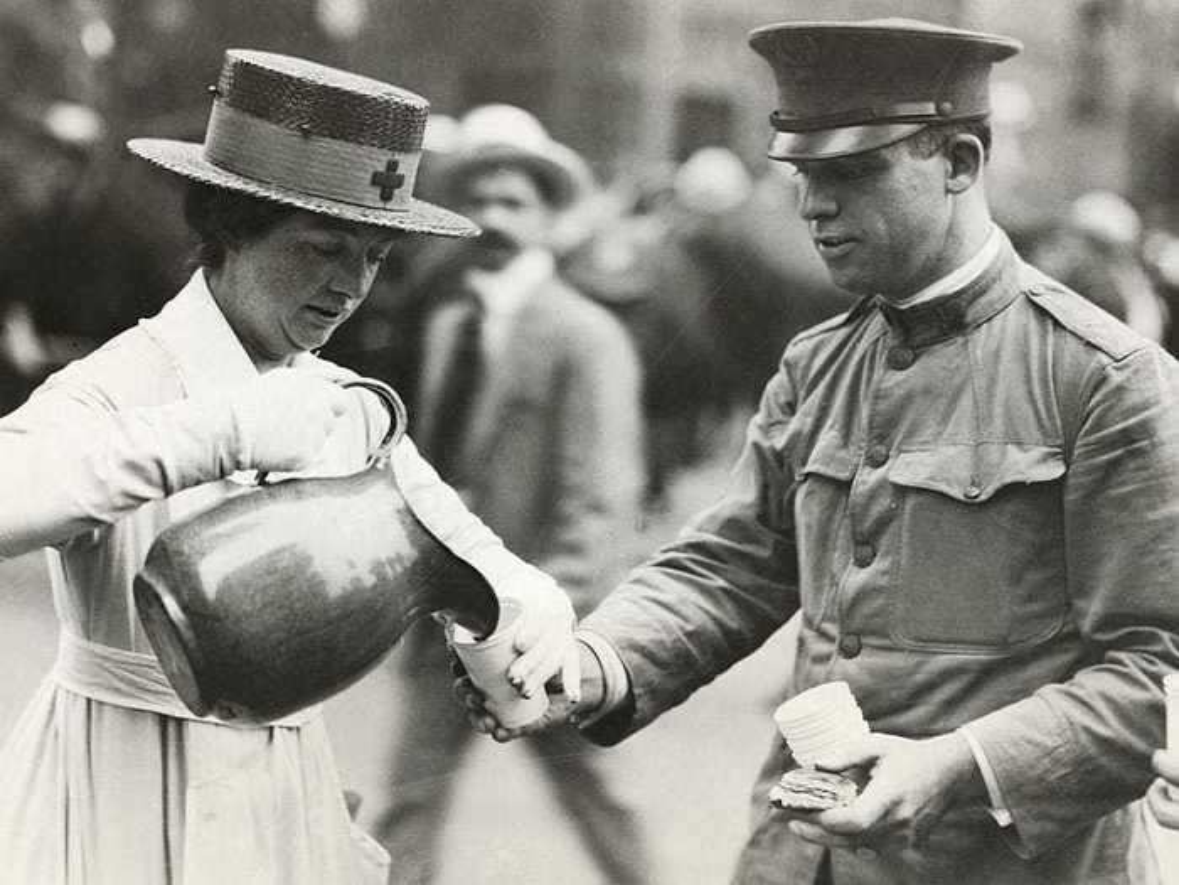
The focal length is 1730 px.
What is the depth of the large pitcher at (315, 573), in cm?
149.2
